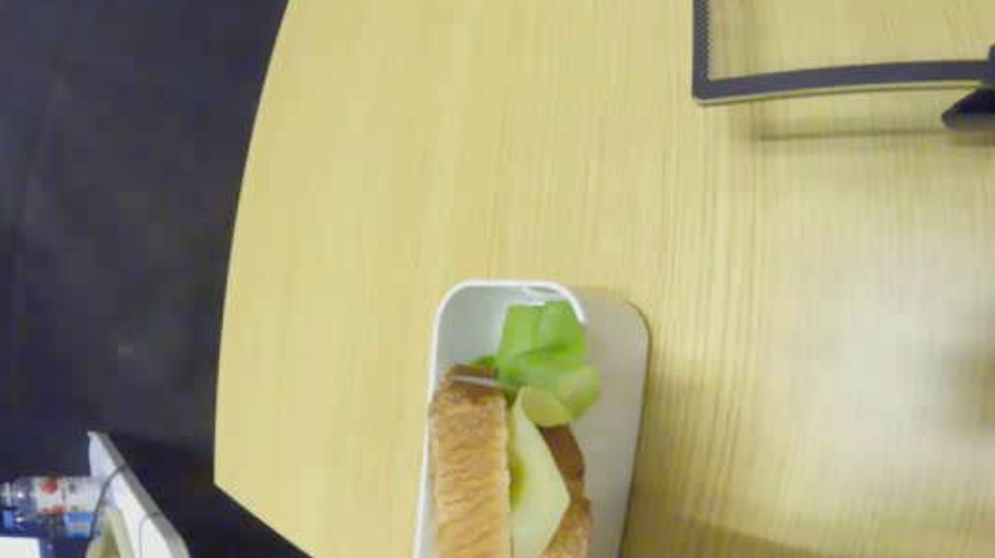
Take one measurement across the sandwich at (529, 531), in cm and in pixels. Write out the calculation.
True size ≈ 3.1 cm
Endpoints: (433, 531), (589, 531)
Apparent size = 589 - 433 = 156 px
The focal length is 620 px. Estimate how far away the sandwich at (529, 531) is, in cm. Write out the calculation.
Distance = focal length * true size / apparent size = 620 * 3.1 / 156 = 12.3 cm
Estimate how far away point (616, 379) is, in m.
0.198
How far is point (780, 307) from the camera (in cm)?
18.4
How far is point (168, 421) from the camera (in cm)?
97.9
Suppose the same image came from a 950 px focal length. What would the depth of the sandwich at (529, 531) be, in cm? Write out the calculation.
Distance = focal length * true size / apparent size = 950 * 3.1 / 156 = 18.9 cm
